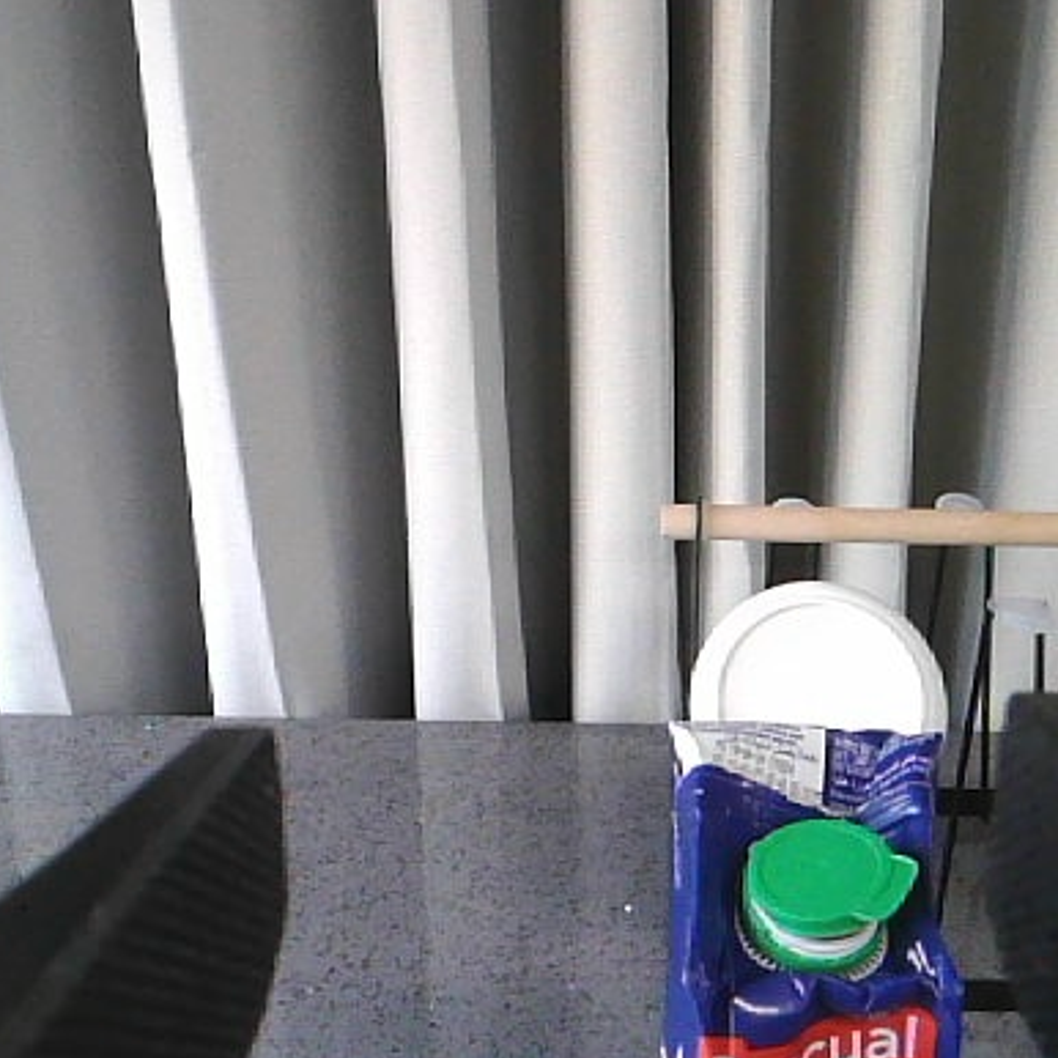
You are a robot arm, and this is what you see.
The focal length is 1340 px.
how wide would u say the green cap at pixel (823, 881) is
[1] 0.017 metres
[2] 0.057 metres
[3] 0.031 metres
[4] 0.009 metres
3
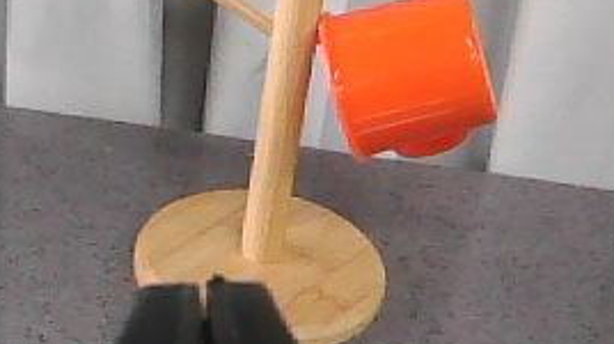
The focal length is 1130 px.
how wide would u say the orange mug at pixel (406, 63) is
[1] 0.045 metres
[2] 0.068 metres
2
